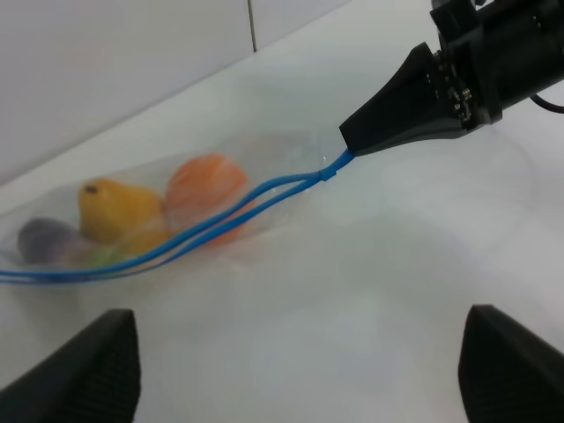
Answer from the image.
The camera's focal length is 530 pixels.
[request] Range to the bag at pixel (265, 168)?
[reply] 0.561 m
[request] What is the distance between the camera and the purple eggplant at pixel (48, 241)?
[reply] 0.494 m
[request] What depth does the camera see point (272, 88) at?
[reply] 0.645 m
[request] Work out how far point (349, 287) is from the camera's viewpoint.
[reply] 0.453 m
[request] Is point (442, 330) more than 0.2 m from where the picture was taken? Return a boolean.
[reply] true
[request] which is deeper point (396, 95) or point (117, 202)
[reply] point (117, 202)
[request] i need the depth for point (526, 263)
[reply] 0.458 m
